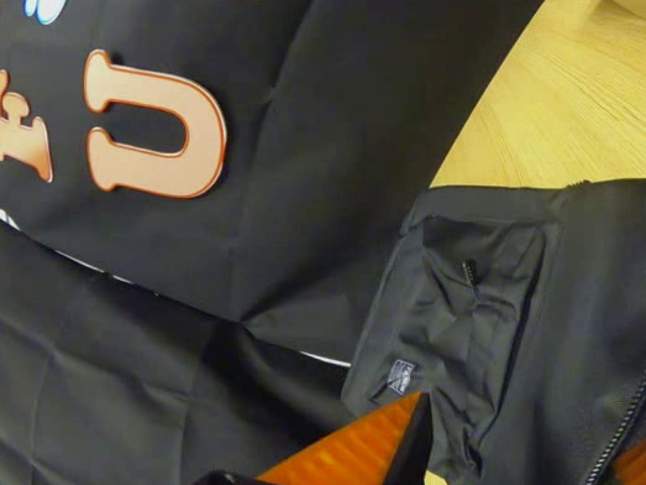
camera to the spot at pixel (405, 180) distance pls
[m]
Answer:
Around 0.745 meters.
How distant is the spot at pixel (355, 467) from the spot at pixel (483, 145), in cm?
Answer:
Around 54.9 centimeters.
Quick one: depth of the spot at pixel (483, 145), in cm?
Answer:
Around 53.5 centimeters.
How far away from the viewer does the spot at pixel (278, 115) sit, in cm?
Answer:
Around 64.9 centimeters.
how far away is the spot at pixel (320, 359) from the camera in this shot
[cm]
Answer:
Around 105.0 centimeters.
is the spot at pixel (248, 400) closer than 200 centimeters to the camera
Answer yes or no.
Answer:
Yes.
